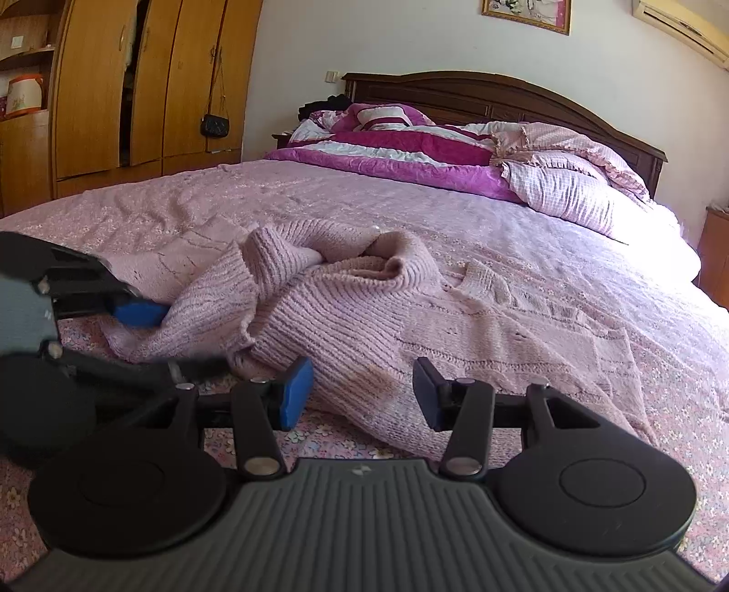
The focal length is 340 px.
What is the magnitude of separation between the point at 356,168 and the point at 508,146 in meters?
0.745

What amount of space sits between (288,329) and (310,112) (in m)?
2.216

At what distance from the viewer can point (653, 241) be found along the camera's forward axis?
931 mm

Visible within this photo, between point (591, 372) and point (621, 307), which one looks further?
point (621, 307)

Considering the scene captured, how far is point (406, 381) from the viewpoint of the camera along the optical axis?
0.181m

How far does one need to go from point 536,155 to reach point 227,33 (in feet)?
7.799

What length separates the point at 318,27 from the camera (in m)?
2.010

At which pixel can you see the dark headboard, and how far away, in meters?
(479, 95), 1.769 meters

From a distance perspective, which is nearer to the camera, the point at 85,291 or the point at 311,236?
the point at 85,291

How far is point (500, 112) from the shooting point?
5.765 ft

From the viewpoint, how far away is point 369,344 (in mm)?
190

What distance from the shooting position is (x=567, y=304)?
363mm

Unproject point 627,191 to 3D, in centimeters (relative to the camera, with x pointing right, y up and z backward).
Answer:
(105.6, 37.2, -102.4)

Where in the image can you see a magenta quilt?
[410,154]

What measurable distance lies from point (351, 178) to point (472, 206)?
1.338ft

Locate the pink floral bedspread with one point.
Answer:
(501, 237)

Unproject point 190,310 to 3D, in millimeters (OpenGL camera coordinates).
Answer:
(-99, -15, -176)

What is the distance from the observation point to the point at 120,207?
1.579 feet

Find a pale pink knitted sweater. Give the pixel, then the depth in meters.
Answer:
[356, 313], 0.205 meters

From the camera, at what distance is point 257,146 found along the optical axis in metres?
2.579
